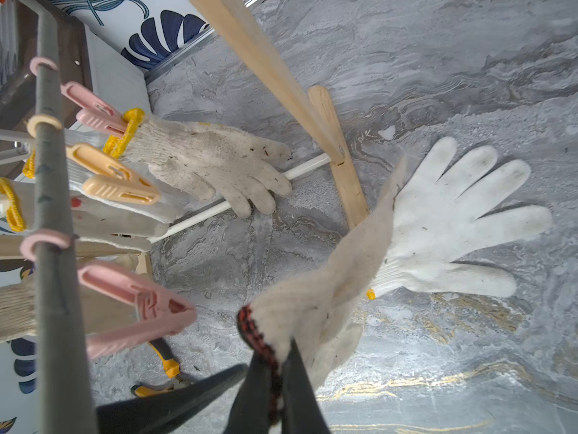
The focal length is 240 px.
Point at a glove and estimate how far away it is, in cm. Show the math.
Location: (441, 229)
Endpoints: (450, 290), (492, 147)
Span in the image = sqrt((492 - 450)^2 + (290 - 147)^2) = 149 px
Real span ≈ 16.6 cm
Depth = focal length * real span / span in the image = 240 * 16.6 / 149 = 26.7 cm
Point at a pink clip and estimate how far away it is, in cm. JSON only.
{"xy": [167, 314], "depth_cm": 15.9}
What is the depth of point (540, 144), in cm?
27.1
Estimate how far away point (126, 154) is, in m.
0.197
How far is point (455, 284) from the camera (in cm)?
28.3
